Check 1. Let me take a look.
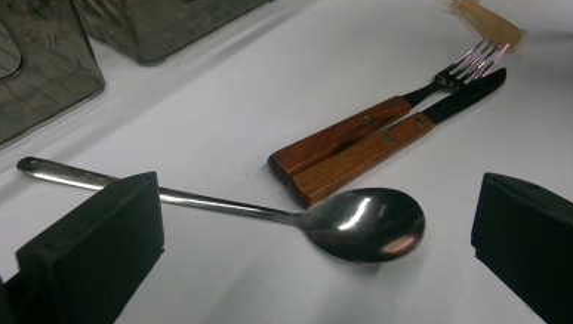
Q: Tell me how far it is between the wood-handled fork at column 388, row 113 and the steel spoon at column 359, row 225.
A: around 0.083 meters
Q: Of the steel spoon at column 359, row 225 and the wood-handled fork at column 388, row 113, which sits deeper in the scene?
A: the wood-handled fork
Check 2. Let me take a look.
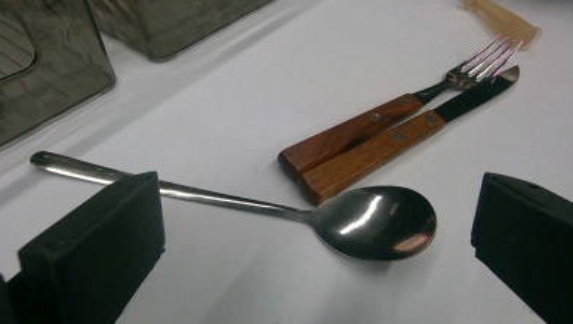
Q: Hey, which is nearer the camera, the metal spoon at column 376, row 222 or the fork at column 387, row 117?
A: the metal spoon
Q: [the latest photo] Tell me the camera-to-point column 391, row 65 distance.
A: around 0.234 meters
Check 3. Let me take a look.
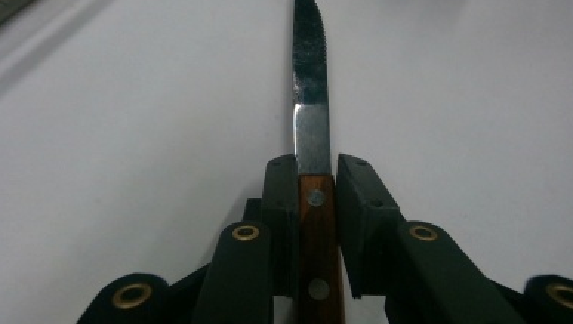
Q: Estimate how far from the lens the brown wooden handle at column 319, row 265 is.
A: around 0.084 meters
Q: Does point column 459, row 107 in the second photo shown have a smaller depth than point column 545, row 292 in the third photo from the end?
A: no
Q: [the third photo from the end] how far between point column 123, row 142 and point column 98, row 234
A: around 0.116 meters
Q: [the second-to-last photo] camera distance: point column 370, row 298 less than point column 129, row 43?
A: yes
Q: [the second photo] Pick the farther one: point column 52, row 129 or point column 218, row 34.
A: point column 218, row 34
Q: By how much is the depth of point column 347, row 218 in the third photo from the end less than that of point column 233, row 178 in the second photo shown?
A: 0.022 meters
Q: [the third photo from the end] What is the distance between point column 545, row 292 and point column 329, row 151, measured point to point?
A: around 0.110 meters
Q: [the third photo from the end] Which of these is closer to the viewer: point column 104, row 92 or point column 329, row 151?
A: point column 329, row 151
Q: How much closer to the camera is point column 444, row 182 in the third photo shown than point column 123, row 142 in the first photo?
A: 0.048 meters
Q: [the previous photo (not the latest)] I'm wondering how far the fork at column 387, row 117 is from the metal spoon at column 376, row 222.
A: around 0.072 meters
